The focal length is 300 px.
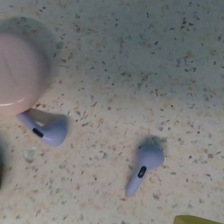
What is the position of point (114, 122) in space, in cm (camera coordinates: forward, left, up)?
(18.2, -0.1, -0.6)

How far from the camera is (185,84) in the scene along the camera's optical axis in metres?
0.184

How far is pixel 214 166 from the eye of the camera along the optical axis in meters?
0.185

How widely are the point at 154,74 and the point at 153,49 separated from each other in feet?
0.049

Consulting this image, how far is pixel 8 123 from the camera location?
0.179 metres

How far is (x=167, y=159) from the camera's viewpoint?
0.605ft

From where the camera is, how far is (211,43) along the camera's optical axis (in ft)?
0.605

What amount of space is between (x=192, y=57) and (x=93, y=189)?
0.099 m

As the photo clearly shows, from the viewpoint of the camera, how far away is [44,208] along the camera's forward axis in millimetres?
181

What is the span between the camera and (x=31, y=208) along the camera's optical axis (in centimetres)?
18.1

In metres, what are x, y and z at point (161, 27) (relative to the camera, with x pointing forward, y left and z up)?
(0.183, -0.029, 0.050)

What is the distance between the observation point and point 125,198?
0.183 m

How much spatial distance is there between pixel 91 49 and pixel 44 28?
32 mm

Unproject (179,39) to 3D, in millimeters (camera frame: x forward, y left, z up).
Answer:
(184, -39, 43)

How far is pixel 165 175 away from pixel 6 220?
0.104 meters

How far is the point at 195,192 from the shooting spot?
18.5 centimetres

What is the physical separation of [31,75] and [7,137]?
45 mm

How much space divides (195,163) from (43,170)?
3.68 inches
